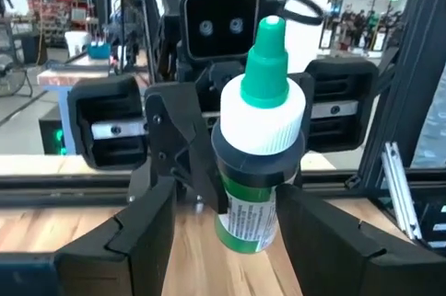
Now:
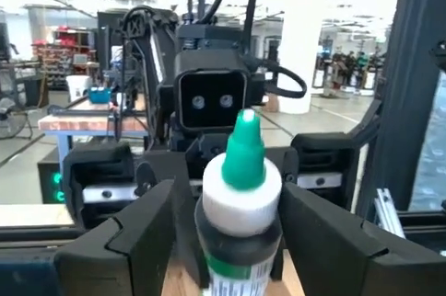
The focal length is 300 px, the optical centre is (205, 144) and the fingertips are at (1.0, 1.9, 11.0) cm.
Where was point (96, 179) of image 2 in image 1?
[103, 116]
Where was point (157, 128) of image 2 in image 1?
[160, 62]
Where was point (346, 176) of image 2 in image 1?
[361, 103]
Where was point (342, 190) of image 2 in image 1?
[357, 118]
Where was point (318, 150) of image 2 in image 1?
[334, 77]
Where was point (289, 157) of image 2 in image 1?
[305, 84]
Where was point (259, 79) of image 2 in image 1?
out of view
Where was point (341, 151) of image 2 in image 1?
[358, 77]
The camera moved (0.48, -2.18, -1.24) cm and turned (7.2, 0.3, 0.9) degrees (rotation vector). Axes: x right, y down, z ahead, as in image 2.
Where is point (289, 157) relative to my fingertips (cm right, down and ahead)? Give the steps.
In image 1: (305, 84)
Lens distortion: small
With the camera's turn undone = (305, 84) rotated by (-7.2, -0.3, -0.9) degrees = (301, 121)
Parallax in y = 121 - 157 = -36 px
Pixels from centre = 121 - 144 = -23 px
Depth = (focal length · move down - pixels from centre · move ahead) / parallax = (300 · (-2.18) - (-23) · (-1.24)) / (-36) = (-654 - 28.52) / (-36) = -682.52 / (-36) = 19.0 cm
Right of the camera = (x - centre x) · depth / focal length = (289 - 205) · 19.0 / 300 = 5.3 cm
Down from the camera = (y - centre y) · depth / focal length = (157 - 144) · 19.0 / 300 = 0.8 cm
Offset = (right, down, depth) - fingertips = (5.3, 0.8, 19.0) - (1.0, 1.9, 11.0) = (4.3, -1.1, 8.0) cm
If I closed now, would that point be between the fingertips? no
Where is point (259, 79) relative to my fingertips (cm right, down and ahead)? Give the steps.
In image 1: out of view, so can't triangulate
Depth by eye ≈ 20.9 cm
Right of the camera = (x - centre x) · depth / focal length = (259 - 205) · 20.9 / 300 = 3.8 cm
Down from the camera = (y - centre y) · depth / focal length = (79 - 144) · 20.9 / 300 = -4.5 cm
Offset = (right, down, depth) - fingertips = (3.8, -4.5, 20.9) - (1.0, 1.9, 11.0) = (2.8, -6.4, 9.9) cm
If I closed now, would that point be between the fingertips? no
